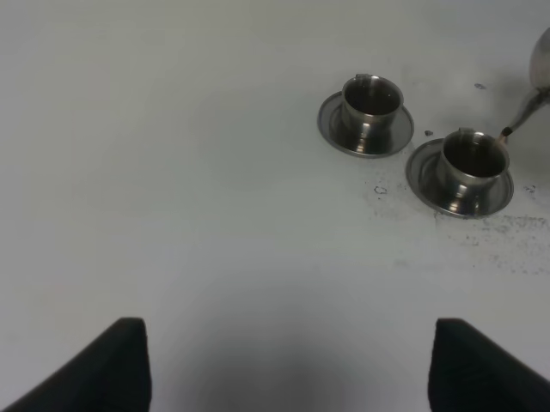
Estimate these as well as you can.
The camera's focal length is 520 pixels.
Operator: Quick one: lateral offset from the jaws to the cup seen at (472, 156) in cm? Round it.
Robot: 17 to the right
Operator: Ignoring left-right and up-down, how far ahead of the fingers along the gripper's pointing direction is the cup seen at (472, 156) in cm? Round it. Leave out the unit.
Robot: 34
